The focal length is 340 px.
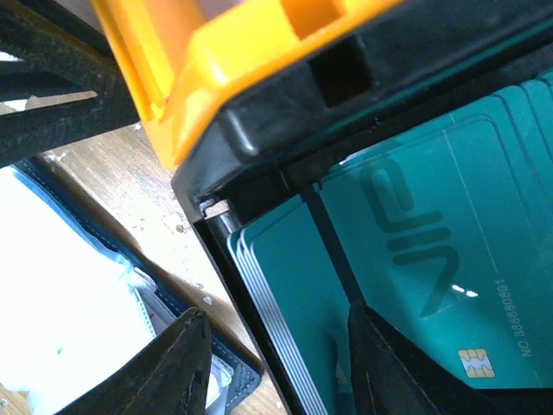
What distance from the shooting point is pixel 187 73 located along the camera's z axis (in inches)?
2.07

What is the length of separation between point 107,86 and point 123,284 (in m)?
0.081

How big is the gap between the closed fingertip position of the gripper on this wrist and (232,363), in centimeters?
5.9

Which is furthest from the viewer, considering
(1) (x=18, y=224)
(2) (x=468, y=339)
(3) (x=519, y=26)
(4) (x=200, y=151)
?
(1) (x=18, y=224)

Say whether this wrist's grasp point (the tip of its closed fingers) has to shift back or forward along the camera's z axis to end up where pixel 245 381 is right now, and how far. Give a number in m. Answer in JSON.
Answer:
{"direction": "forward", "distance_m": 0.047}

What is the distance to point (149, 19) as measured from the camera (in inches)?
3.24

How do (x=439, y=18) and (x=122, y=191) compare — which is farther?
(x=122, y=191)

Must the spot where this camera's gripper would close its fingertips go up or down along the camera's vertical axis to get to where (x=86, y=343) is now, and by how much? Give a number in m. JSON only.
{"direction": "down", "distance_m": 0.027}

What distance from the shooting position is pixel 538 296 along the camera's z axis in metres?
0.096

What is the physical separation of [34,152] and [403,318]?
0.418ft

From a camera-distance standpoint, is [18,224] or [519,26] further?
[18,224]

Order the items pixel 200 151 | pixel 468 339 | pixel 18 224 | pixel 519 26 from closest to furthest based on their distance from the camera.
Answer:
pixel 519 26 < pixel 200 151 < pixel 468 339 < pixel 18 224

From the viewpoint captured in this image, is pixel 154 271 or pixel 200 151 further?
pixel 154 271

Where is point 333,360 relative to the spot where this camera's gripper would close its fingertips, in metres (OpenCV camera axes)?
(0.016, 0.011, 0.002)

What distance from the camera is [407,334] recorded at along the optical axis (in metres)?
0.114

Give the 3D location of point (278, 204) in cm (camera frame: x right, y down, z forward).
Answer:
(0.0, -0.1, 10.2)

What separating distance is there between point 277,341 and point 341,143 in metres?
0.065

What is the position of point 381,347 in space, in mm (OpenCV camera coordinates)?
(21, 28, 68)

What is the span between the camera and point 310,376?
0.086 metres

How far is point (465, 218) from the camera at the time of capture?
0.098 metres

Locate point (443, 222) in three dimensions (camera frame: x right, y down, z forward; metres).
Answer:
(0.050, 0.004, 0.101)

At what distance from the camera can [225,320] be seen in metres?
0.145

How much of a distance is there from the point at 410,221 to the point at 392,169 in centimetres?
1.7

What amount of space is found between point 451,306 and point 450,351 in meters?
0.016

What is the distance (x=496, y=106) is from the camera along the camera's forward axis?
0.089m

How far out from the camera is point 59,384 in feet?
0.514

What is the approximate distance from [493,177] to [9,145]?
0.442 ft
